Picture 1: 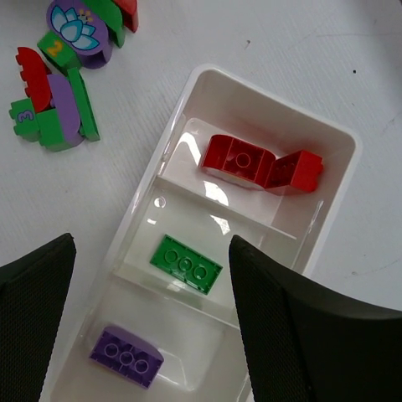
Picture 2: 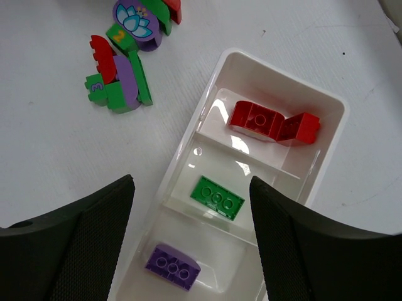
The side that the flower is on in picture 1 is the left.
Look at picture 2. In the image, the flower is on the left.
